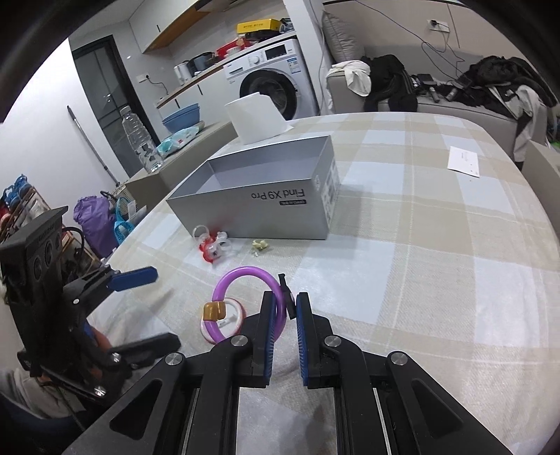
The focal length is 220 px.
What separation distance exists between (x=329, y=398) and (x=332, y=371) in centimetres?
6.2

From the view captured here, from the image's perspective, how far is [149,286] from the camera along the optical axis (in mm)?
225

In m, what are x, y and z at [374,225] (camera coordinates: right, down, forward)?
(0.082, -0.016, 0.189)

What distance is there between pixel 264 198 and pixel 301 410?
0.161 metres

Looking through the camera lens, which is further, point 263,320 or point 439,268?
point 439,268

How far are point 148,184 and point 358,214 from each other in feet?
1.955

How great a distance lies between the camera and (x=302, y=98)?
1.188 m

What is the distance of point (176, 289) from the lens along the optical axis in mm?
207

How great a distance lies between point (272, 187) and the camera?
0.551 ft

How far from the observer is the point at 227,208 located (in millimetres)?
204

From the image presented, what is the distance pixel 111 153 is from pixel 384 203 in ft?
5.518

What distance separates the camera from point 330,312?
0.476 ft

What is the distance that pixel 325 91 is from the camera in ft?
3.653

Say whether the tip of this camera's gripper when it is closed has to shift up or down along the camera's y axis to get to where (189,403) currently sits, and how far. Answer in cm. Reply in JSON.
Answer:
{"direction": "down", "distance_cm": 2.0}

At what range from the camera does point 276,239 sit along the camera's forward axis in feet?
0.706

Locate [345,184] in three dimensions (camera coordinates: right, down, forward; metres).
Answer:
(0.072, -0.070, 0.248)

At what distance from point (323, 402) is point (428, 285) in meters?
0.108

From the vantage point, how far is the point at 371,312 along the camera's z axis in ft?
0.444

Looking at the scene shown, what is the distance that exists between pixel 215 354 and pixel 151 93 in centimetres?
269.7

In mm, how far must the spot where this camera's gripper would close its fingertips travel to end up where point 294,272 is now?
52

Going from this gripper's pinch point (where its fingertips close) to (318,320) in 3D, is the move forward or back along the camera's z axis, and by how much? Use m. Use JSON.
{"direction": "back", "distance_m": 0.036}

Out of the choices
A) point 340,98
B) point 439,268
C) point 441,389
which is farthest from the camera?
point 340,98

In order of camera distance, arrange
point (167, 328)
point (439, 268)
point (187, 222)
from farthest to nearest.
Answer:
point (187, 222) > point (167, 328) > point (439, 268)

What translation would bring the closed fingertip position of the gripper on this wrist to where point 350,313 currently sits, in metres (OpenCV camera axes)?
(0.043, 0.012, 0.010)

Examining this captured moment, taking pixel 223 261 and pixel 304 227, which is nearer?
pixel 304 227

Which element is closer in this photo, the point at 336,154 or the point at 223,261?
the point at 223,261

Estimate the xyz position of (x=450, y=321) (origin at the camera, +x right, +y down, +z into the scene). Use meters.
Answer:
(0.111, 0.053, 0.108)
